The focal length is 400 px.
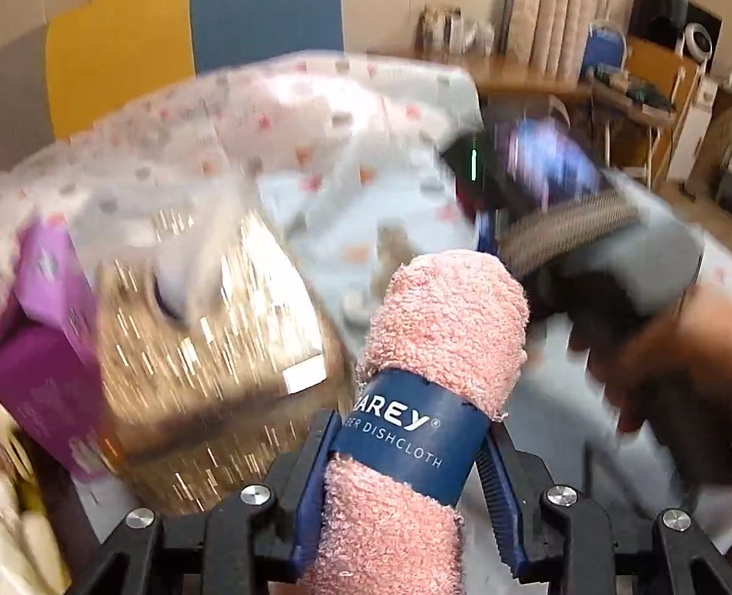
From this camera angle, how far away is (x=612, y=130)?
154.8cm

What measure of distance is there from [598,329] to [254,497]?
0.423 ft

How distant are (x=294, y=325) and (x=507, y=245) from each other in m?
0.097

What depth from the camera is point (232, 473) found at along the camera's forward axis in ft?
0.556

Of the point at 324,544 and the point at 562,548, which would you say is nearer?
the point at 562,548

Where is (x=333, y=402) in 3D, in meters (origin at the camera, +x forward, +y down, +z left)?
(0.175, 0.047, 0.015)

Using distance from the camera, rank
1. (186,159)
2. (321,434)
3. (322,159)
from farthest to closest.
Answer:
(186,159)
(322,159)
(321,434)

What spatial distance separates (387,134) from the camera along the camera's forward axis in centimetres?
50.1

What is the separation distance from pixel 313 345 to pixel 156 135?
711mm

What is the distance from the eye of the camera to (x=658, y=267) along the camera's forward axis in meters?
0.124

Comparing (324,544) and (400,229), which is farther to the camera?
(400,229)

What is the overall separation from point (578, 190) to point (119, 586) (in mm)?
212

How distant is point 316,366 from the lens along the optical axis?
16.3cm

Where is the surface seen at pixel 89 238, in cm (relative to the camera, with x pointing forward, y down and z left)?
(40.3, -7.6, 34.7)

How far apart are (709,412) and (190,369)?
0.223 metres

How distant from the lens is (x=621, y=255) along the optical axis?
126mm

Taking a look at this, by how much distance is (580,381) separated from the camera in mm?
260

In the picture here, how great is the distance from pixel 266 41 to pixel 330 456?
0.973m

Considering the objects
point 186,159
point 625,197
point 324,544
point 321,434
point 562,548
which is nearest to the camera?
point 562,548

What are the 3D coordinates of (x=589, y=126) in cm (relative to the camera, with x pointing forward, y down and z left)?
(143.8, -77.4, -96.9)

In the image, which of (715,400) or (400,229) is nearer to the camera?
(715,400)

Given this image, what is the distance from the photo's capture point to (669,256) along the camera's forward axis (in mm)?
129

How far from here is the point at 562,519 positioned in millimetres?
63
